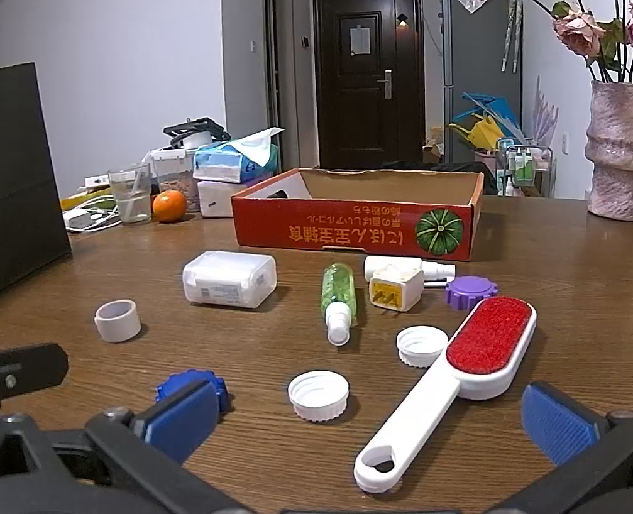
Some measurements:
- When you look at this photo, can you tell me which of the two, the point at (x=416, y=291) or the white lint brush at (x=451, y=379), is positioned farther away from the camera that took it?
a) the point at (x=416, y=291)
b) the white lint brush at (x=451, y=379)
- a
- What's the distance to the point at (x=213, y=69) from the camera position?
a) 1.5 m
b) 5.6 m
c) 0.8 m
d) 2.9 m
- d
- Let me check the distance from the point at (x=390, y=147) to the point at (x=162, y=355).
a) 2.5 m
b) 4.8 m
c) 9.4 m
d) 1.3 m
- b
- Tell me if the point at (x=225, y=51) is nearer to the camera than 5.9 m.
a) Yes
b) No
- a
